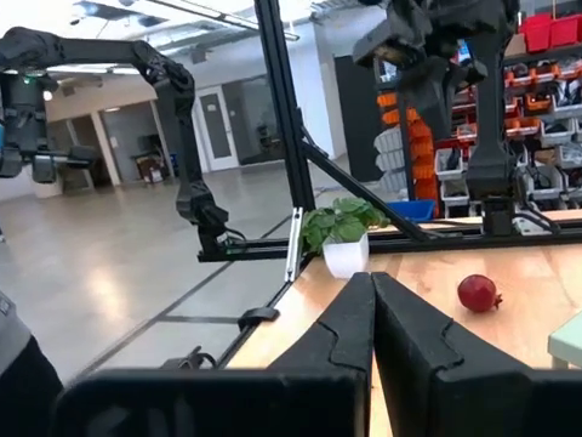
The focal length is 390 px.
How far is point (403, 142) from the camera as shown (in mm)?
2634

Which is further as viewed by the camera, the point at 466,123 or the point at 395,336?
the point at 466,123

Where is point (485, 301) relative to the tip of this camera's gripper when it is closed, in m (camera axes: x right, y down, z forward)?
(0.226, 0.086, 0.366)

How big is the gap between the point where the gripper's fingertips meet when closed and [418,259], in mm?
620

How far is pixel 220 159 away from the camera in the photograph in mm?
5584

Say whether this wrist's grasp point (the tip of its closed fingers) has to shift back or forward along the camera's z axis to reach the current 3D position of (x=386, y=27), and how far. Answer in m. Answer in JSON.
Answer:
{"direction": "forward", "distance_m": 0.246}

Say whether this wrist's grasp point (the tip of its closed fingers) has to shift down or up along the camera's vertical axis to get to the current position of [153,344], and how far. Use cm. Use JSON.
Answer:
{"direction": "down", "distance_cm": 70.1}

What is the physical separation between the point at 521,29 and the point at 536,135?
54.2 centimetres

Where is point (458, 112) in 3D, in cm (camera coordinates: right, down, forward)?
(102.4, -64.6, 228.9)

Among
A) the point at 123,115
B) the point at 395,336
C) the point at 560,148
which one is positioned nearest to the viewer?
the point at 395,336

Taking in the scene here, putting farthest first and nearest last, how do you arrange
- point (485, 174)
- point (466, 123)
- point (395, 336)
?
point (466, 123)
point (485, 174)
point (395, 336)

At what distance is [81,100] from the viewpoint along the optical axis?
557.9cm

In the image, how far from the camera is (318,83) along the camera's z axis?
5.075 metres

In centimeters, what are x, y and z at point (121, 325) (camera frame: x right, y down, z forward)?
(-108.0, 69.2, 262.8)

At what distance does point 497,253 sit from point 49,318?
10.572ft

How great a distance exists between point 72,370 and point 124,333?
1.131ft

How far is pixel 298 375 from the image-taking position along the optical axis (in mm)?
35

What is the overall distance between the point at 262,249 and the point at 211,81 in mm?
5019

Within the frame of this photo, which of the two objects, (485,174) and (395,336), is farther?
(485,174)

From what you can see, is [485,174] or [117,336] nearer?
[485,174]

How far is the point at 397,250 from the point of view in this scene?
0.734 meters

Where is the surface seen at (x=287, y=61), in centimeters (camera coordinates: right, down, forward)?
(-0.4, -28.7, 72.0)

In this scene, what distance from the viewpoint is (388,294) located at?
0.284 feet

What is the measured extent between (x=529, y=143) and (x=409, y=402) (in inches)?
93.97

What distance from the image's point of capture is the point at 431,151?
256.1 cm

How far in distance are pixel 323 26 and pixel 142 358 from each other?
4.379 m

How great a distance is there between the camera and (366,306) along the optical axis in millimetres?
80
